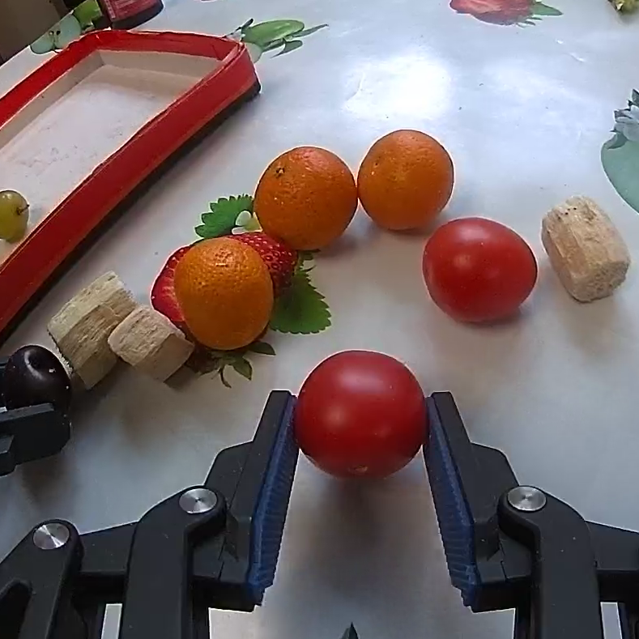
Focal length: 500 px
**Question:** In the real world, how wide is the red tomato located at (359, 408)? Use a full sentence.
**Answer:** The red tomato located at (359, 408) is approximately 2.9 cm in width.

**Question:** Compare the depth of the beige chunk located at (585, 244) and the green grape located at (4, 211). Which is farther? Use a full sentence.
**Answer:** Of the beige chunk located at (585, 244) and the green grape located at (4, 211), the one with the larger depth is the green grape.

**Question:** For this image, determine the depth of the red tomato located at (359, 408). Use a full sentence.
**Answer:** Relative to the camera, the red tomato located at (359, 408) sits at a depth of 10.3 cm.

